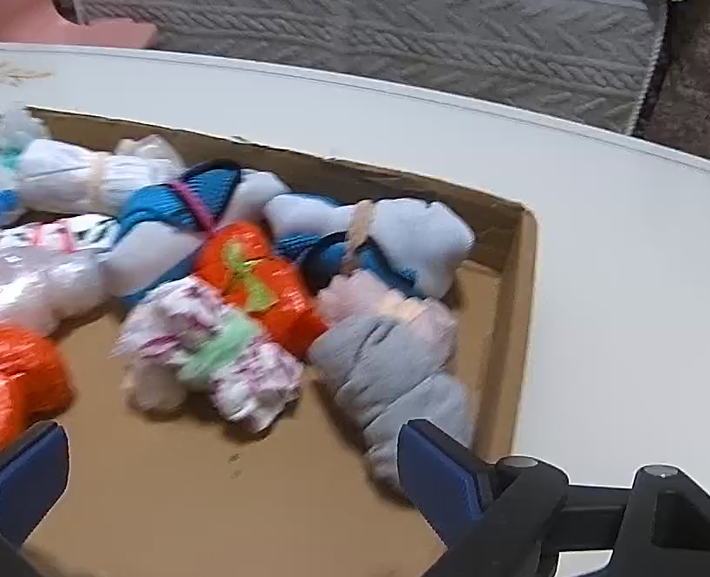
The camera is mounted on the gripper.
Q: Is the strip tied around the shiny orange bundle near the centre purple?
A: No, the strip around that orange bundle is green.
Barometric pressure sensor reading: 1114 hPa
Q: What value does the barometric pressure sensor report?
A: 1114 hPa
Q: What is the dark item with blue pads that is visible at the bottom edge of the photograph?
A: It is a gripper with two jaws.
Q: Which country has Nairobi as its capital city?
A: Kenya
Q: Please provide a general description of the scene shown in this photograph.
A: A shallow cardboard container holding several tied or wrapped bundles of fabric and plastic rests on a white surface. The bundles vary in colour, including orange, grey, white and blue, and the dark jaws of a gripper are visible at the bottom. Grey textured material with a raised pattern appears in the background.
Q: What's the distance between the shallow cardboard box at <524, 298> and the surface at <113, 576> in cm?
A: 19.1 centimeters
